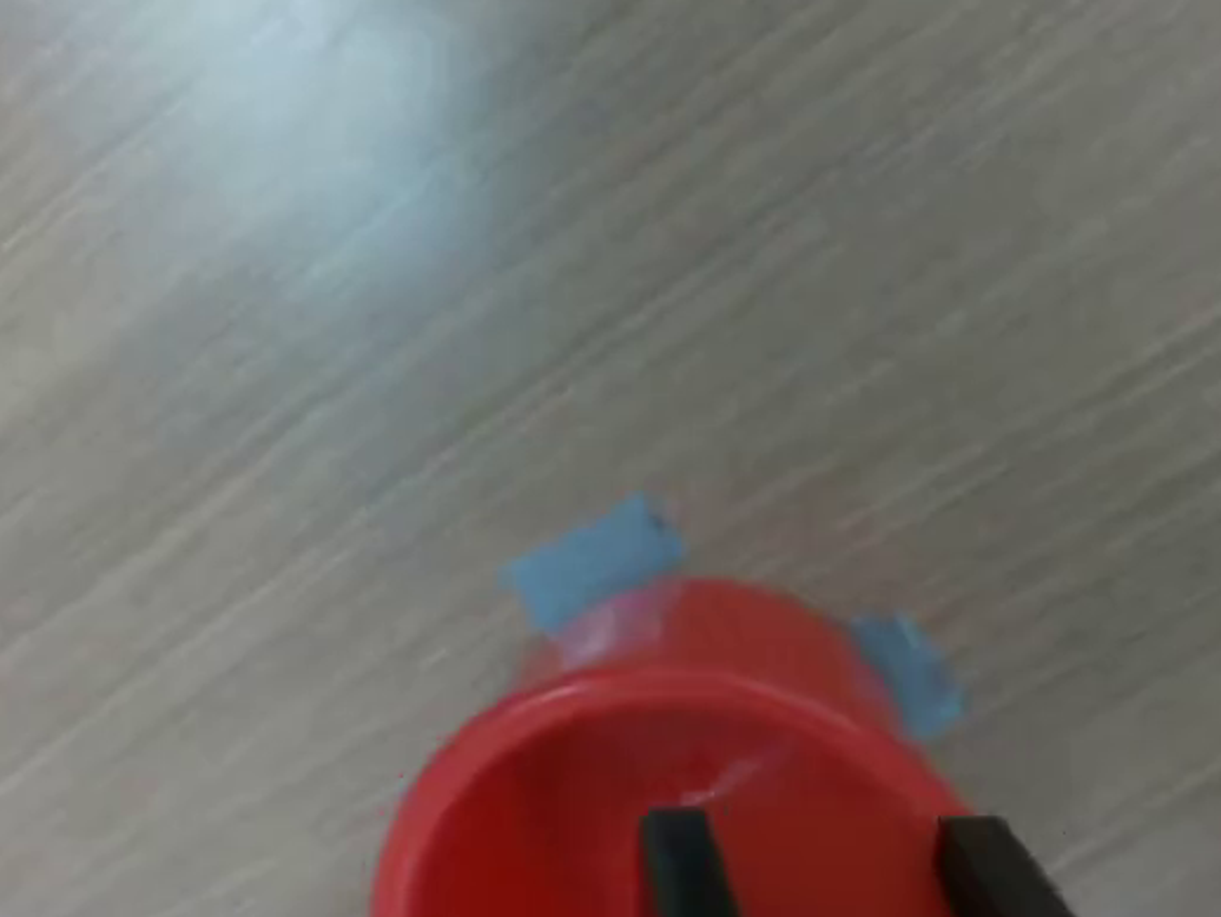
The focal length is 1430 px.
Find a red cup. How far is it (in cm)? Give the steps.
Location: (715, 696)
Opposite edges: (423, 773), (932, 773)
Size in the image = 932 - 423 = 509 px
Actual size ~ 7.5 cm
Depth = focal length * actual size / size in the image = 1430 * 7.5 / 509 = 21.1 cm
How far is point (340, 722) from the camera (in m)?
0.29
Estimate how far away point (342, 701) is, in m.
0.29
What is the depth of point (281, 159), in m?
0.28
